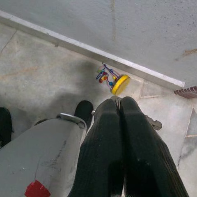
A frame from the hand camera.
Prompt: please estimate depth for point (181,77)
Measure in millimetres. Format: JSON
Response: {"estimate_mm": 535}

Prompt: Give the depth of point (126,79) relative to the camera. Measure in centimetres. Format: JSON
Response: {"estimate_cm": 58}

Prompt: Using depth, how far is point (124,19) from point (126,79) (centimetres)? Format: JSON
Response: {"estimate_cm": 26}

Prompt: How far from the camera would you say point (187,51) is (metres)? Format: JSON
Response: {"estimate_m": 0.37}

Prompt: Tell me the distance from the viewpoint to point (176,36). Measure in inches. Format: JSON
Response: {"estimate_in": 13}

